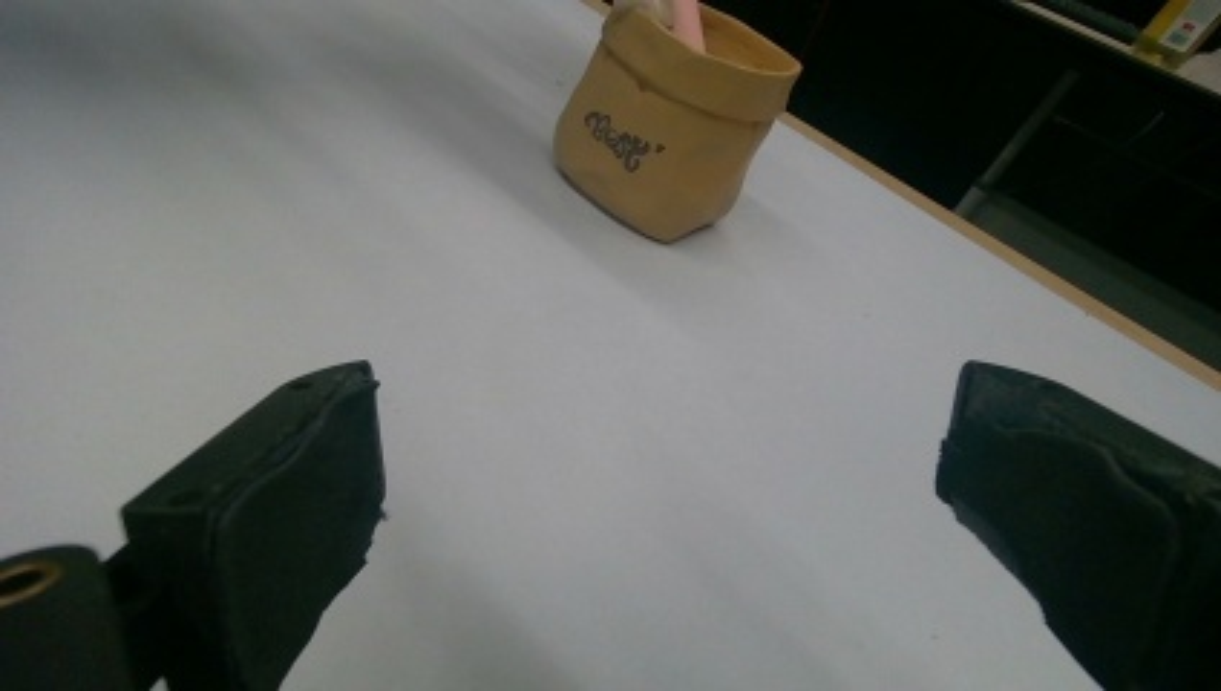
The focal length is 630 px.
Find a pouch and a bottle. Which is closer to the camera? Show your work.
Pouch: at (672, 107), depth ≈ 23.0 cm
Bottle: at (1173, 38), depth ≈ 95.6 cm
Depths: 23.0 < 95.6
Closer: pouch
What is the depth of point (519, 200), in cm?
25.7
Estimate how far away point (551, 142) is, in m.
0.305
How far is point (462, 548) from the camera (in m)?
0.141
